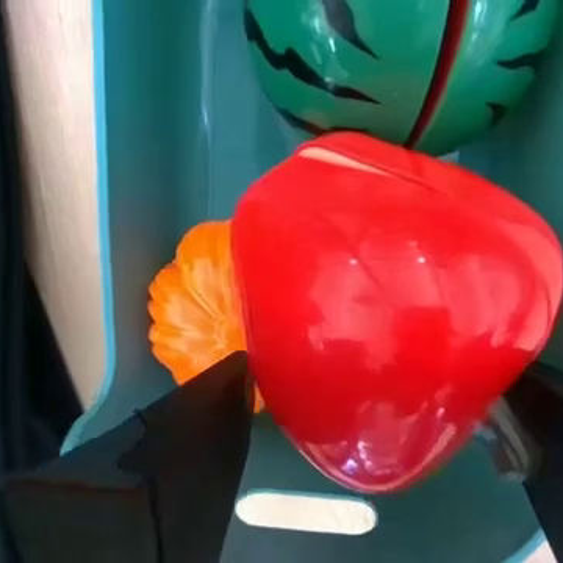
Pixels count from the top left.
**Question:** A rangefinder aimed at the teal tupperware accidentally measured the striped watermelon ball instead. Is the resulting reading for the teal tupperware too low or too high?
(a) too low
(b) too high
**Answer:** a

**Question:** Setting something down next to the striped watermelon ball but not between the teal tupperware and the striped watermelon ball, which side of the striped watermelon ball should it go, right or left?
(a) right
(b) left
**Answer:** a

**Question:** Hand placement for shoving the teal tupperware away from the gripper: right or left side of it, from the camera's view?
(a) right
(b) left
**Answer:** a

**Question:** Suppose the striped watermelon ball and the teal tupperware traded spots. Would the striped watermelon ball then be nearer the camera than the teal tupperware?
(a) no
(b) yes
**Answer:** a

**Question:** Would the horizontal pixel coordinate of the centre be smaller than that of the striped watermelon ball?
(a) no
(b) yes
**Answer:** b

